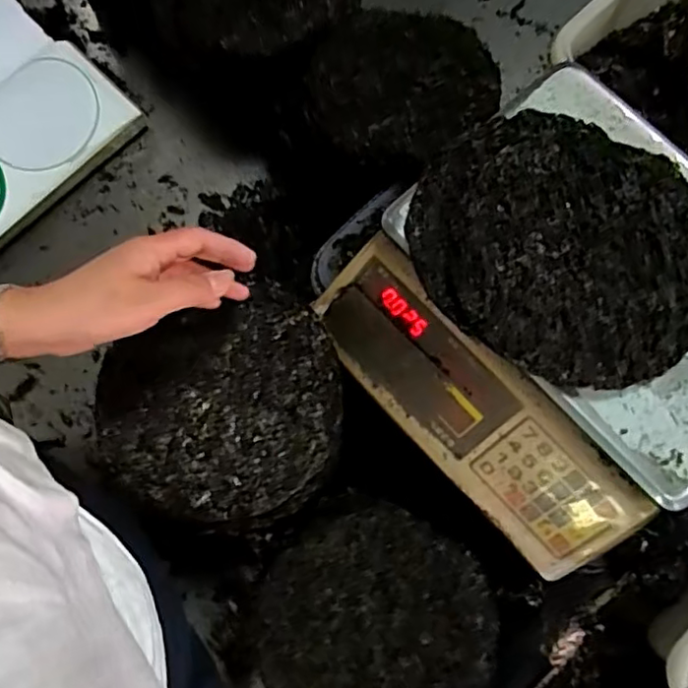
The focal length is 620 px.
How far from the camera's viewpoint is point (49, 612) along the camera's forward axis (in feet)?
0.878

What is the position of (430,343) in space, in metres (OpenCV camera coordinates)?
(0.075, -0.001, 0.546)

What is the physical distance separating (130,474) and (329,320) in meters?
0.222

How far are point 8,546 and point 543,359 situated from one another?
0.371 metres

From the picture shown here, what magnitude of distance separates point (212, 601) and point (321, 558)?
23.4 centimetres

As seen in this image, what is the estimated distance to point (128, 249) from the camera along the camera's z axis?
40.9 centimetres

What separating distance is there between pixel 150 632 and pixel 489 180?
42.0 cm

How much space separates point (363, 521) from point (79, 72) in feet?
2.243

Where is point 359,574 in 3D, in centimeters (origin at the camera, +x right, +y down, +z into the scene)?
(1.3, 20.4, 55.1)

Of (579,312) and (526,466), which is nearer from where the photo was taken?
(579,312)

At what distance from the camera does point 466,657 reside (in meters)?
0.536

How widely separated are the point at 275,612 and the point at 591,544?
0.276 meters

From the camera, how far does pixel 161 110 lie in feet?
2.869

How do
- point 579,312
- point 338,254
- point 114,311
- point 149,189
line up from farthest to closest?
point 149,189 > point 338,254 > point 579,312 > point 114,311

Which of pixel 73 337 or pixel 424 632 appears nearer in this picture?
pixel 73 337

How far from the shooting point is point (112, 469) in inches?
19.54

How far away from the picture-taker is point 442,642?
53.9 centimetres

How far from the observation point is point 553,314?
1.573 feet

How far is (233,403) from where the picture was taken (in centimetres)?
51.8

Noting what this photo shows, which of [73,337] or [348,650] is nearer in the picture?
[73,337]

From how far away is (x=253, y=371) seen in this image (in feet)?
1.726

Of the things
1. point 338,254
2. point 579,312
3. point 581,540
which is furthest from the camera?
point 338,254

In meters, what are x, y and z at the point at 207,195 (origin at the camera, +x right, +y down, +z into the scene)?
(-0.184, -0.199, 0.827)
